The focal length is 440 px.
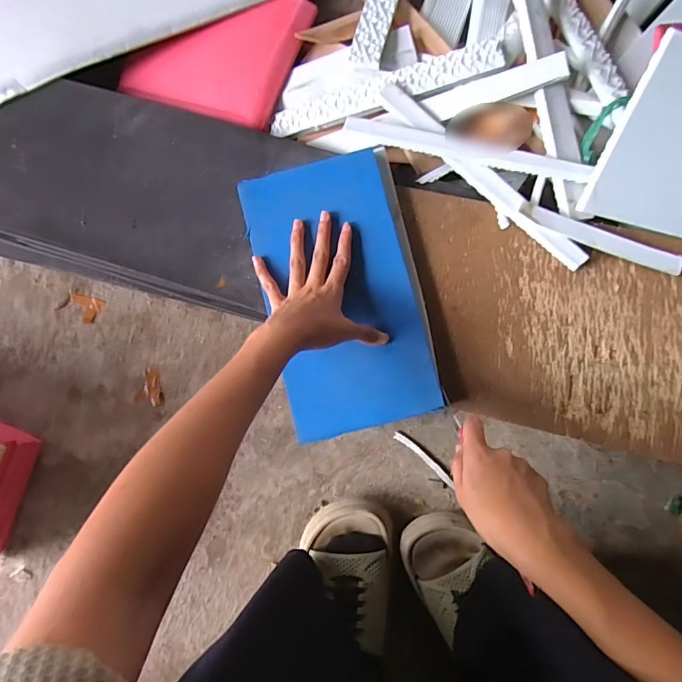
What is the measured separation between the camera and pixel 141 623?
206 millimetres

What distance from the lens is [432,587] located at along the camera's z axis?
463mm

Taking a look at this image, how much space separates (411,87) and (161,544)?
0.498 m

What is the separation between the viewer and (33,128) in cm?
53.6

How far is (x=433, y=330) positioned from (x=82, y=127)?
1.557 ft

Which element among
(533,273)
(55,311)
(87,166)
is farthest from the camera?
(55,311)

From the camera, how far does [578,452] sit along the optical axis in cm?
50.9

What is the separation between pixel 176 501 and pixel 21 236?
1.499 feet

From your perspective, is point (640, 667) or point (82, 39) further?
point (82, 39)

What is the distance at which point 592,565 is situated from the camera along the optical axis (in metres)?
0.290

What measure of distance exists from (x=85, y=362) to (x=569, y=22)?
0.684m

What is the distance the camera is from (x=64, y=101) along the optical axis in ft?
1.762

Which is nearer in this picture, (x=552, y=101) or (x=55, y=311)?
(x=552, y=101)

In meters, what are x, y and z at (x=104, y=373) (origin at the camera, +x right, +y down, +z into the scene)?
(-0.298, 0.042, 0.556)

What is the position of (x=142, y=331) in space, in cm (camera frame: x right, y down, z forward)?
(-25.2, -1.2, 56.0)

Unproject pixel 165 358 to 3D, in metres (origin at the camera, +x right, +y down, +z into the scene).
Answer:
(-0.220, 0.022, 0.553)

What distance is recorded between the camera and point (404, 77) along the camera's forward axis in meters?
0.493

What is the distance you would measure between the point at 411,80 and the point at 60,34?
1.408 feet

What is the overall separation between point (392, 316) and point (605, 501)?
0.327m

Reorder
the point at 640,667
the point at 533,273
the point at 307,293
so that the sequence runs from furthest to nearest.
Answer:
the point at 533,273, the point at 307,293, the point at 640,667

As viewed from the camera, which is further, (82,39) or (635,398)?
(82,39)

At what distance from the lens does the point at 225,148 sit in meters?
0.512

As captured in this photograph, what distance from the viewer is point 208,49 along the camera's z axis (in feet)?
1.813
